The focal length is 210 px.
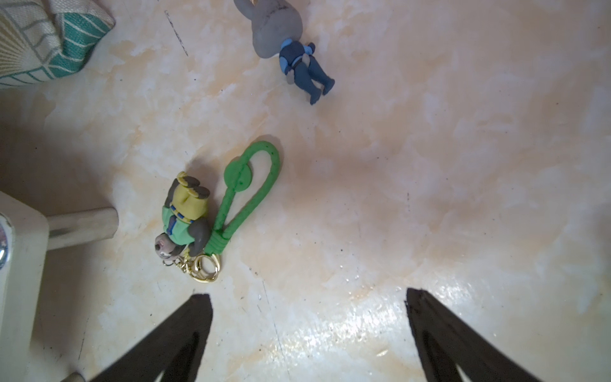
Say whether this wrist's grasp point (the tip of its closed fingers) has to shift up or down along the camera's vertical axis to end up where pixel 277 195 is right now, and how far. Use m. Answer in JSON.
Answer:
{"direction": "up", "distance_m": 0.045}

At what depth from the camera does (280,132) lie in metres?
0.16

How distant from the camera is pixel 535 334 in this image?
12.5 cm

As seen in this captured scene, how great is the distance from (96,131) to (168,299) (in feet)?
0.52

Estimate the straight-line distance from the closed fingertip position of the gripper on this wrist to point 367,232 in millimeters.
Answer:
68

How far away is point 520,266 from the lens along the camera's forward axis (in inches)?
4.97

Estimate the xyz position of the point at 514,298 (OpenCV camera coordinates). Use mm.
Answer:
(123, 62, 127)

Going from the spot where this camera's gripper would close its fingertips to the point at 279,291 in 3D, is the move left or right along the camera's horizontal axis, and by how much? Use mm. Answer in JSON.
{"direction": "left", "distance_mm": 22}

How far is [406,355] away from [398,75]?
0.562ft

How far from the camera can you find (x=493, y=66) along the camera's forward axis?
0.13 metres

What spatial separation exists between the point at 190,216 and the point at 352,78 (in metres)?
0.14

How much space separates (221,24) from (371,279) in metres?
0.21

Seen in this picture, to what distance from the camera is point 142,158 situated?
0.19 metres

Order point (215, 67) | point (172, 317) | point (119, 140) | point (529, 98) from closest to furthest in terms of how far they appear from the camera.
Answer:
point (172, 317) < point (529, 98) < point (215, 67) < point (119, 140)

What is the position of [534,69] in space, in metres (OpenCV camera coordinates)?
(0.130, -0.063, 0.123)

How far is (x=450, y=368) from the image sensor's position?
79 mm

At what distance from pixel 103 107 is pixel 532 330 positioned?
359 mm

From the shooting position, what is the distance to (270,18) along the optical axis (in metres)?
0.12

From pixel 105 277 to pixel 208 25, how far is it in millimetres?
229

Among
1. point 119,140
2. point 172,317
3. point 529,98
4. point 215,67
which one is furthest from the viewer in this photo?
point 119,140

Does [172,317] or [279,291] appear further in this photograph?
[279,291]

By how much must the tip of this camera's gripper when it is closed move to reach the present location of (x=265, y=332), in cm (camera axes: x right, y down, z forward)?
(-3.3, 5.3, 6.9)

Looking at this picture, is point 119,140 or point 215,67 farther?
point 119,140

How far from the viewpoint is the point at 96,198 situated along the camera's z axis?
200 millimetres

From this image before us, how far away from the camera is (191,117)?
0.574 ft

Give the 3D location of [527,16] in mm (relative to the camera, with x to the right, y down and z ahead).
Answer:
(127, -92, 123)

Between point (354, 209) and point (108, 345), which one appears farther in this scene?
point (108, 345)
